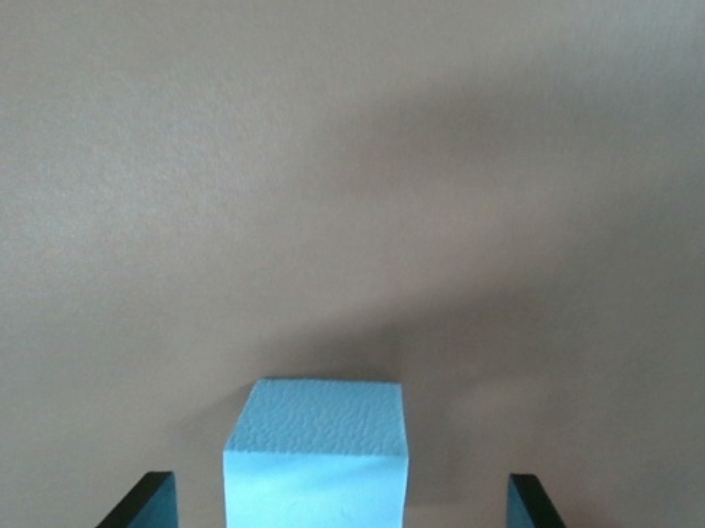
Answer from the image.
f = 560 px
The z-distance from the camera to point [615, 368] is 0.229 metres.
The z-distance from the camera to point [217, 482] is 0.245 metres.
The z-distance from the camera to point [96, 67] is 0.212 metres.
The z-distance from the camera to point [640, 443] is 0.235 metres.
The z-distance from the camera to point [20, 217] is 0.224 metres.
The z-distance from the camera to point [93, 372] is 0.236 metres.
